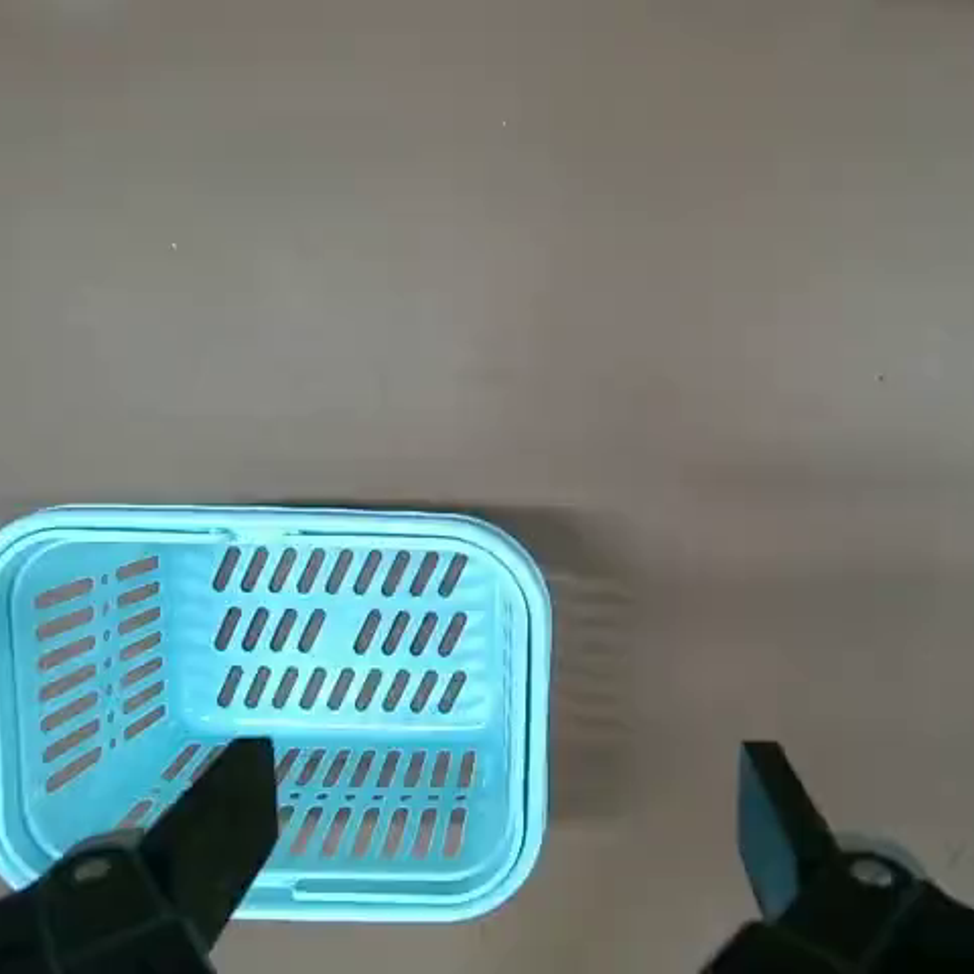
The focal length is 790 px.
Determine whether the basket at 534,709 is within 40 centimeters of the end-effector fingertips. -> yes
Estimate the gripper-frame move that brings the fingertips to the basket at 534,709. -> 0.7 centimeters left, then 10.0 centimeters down, then 26.7 centimeters forward
